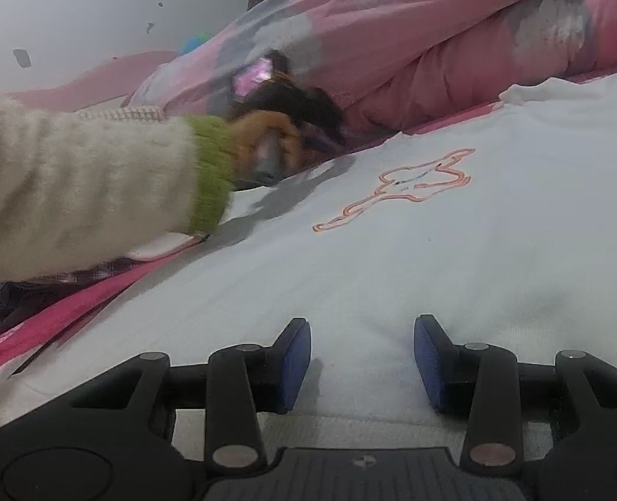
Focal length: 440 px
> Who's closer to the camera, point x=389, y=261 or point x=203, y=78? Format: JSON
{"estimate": "point x=389, y=261"}
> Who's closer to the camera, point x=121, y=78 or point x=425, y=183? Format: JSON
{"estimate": "point x=425, y=183"}
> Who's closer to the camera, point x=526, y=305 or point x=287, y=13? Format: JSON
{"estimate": "point x=526, y=305"}
